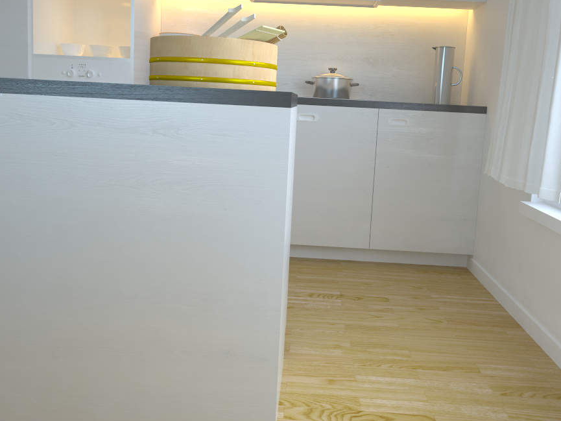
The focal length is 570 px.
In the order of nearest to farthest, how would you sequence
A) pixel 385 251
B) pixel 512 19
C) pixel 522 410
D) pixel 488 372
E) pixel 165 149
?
pixel 165 149
pixel 522 410
pixel 488 372
pixel 512 19
pixel 385 251

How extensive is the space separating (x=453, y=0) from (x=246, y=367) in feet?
8.50

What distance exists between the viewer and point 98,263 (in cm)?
155

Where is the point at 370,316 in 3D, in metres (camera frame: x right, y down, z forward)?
(0.40, 0.47, 2.57)

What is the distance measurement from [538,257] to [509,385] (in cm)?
63

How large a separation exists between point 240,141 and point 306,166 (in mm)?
1825

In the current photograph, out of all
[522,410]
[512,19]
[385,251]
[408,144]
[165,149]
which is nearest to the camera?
[165,149]

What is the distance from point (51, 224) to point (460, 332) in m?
1.70

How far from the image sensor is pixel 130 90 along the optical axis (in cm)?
145

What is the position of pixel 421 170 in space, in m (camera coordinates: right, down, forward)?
(0.80, -0.22, 3.24)

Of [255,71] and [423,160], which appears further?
[423,160]

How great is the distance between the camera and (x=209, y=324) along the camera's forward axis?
156 cm

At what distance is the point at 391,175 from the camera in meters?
3.25

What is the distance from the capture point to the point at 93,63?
3247 millimetres

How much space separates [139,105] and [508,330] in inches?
72.9

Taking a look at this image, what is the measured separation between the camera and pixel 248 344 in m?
1.56

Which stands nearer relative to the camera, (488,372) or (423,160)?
(488,372)

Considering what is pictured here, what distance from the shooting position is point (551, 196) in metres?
2.10

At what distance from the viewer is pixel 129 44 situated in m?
3.76

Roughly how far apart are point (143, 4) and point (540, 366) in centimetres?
279

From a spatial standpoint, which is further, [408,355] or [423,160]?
[423,160]

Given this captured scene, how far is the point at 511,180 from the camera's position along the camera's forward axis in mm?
2357

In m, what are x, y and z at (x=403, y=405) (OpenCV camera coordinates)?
(0.38, 0.61, 1.84)
